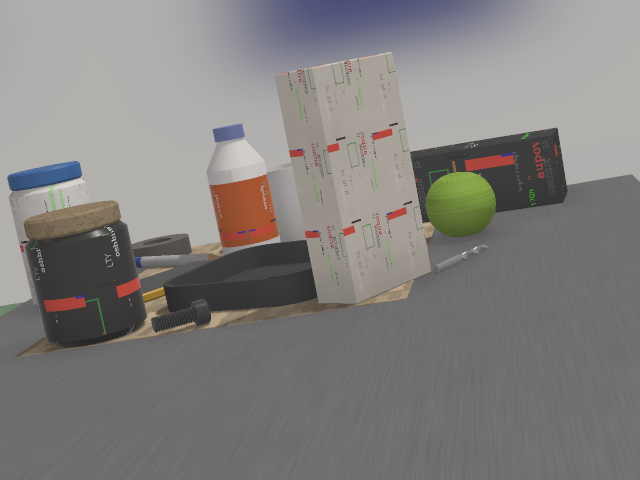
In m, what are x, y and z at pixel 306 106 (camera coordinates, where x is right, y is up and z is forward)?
(-0.010, 0.094, 0.804)

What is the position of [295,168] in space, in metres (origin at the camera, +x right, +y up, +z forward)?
(-0.018, 0.052, 0.826)

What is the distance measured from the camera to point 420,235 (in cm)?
87.1

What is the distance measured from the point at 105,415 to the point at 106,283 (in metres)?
0.21

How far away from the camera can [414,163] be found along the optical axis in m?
1.12

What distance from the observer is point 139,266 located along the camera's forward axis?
1188 mm

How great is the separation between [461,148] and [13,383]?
1.688 ft

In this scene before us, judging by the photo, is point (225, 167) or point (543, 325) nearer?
point (543, 325)

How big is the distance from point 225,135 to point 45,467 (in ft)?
1.86

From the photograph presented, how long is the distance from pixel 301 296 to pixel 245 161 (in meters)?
0.27

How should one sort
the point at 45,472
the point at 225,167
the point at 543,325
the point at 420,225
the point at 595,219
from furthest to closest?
the point at 225,167, the point at 595,219, the point at 420,225, the point at 543,325, the point at 45,472

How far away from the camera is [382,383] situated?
0.61 meters

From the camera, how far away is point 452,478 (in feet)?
1.52

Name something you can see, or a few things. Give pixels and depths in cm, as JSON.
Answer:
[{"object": "bottle", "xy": [240, 192], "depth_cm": 109.7}, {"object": "jar", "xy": [84, 274], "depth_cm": 84.3}]

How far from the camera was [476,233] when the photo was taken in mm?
1005

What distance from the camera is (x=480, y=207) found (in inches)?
38.74

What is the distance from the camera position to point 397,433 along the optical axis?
0.53 meters

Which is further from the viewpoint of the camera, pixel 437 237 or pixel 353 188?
pixel 437 237
